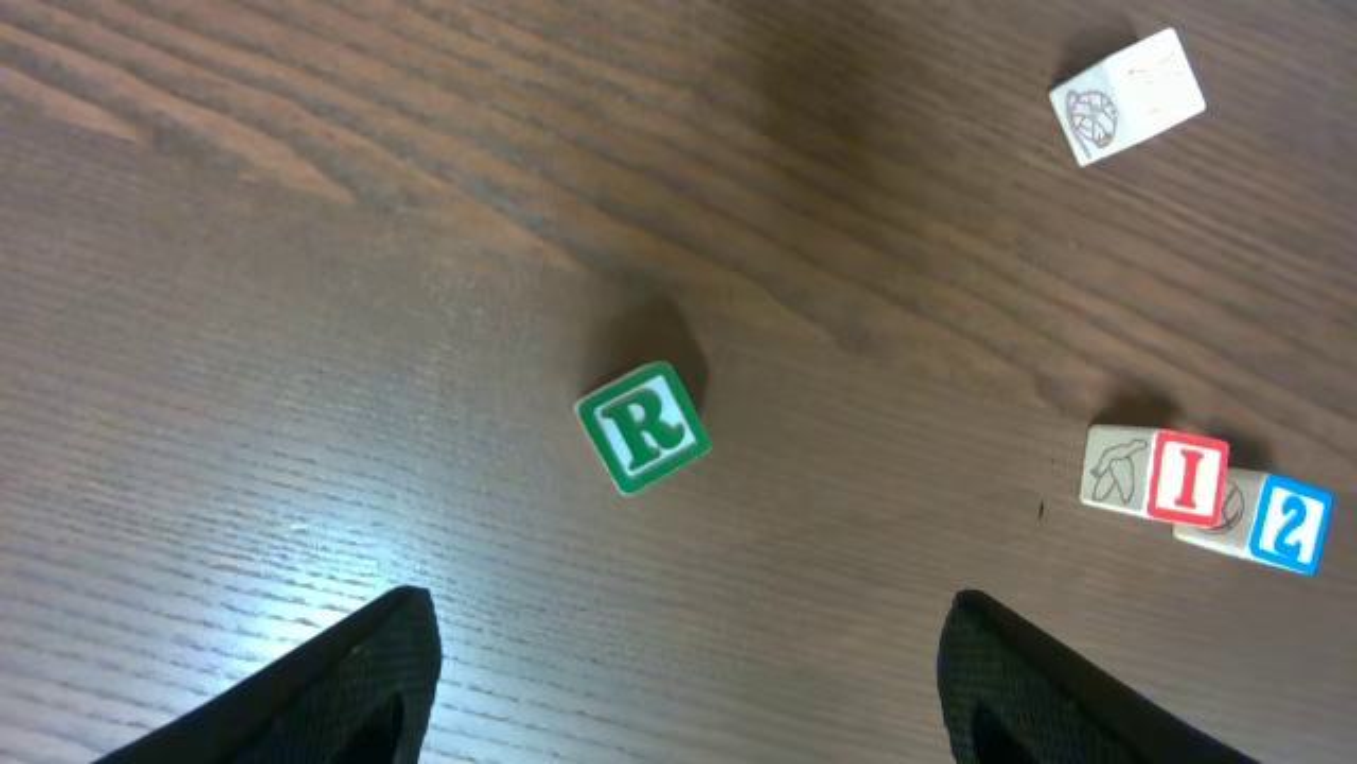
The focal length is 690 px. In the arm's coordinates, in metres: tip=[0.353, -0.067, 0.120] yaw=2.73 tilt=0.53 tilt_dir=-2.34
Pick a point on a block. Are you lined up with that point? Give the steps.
Block: pixel (639, 414)
Where the gripper would land: (599, 501)
Error right in the image ≈ 0.009 m
Error up in the image ≈ 0.028 m
Image right, in the arm's axes = (cos(yaw), sin(yaw)) = (cos(2.73), sin(2.73)) = (-0.916, 0.400)
Image up, in the arm's axes = (-sin(yaw), cos(yaw)) = (-0.400, -0.916)
Move = error right × image right + error up × image up = 0.009 × (-0.916, 0.400) + 0.028 × (-0.400, -0.916) = (-0.019, -0.022) m
Target = tip + move = (0.353, -0.067) + (-0.019, -0.022) = (0.334, -0.089) m
Distance to move = √((-0.019)² + (-0.022)²) = 0.029 m
Lined up (within 0.02 m)? 0.029 ≥ 0.02, so no
